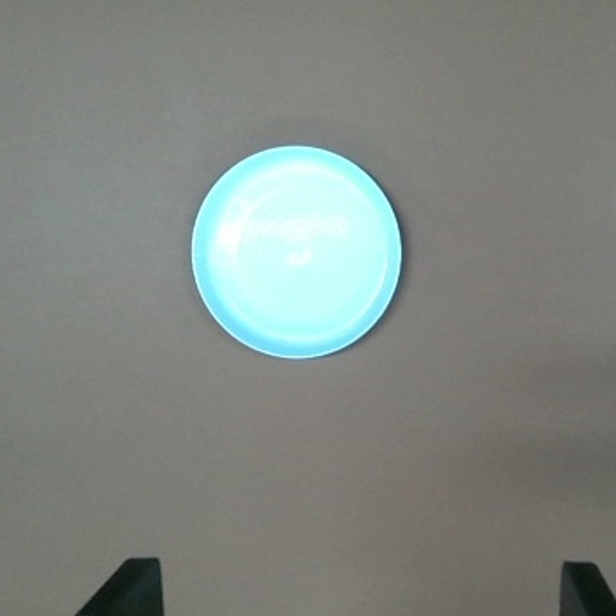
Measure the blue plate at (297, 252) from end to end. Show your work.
Real span: about 18.6 cm
Edge pixels: (296, 147), (296, 358)
Apparent span = 358 - 147 = 211 px
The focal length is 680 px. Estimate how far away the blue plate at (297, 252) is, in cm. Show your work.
Depth = focal length * real span / apparent span = 680 * 18.6 / 211 = 59.9 cm
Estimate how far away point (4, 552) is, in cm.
65.0
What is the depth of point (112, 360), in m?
0.63
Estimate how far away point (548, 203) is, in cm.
60.2
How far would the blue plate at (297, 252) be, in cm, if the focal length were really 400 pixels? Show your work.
Depth = focal length * real span / apparent span = 400 * 18.6 / 211 = 35.3 cm
